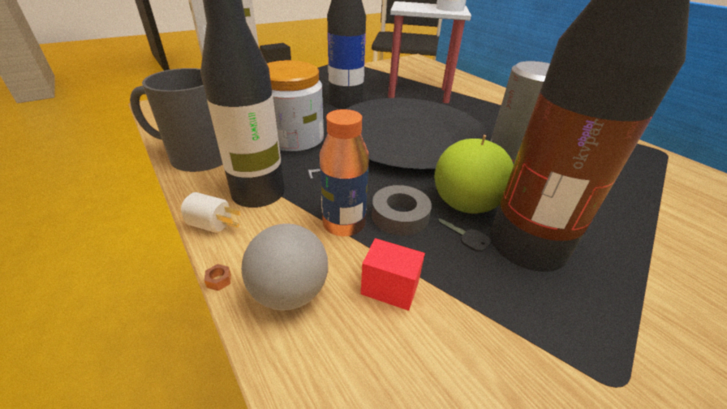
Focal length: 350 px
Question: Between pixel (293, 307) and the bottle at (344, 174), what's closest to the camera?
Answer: Pixel (293, 307)

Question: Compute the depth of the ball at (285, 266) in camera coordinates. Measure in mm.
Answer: 244 millimeters

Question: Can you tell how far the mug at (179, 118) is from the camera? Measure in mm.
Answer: 388 millimeters

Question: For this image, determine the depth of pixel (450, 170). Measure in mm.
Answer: 352 millimeters

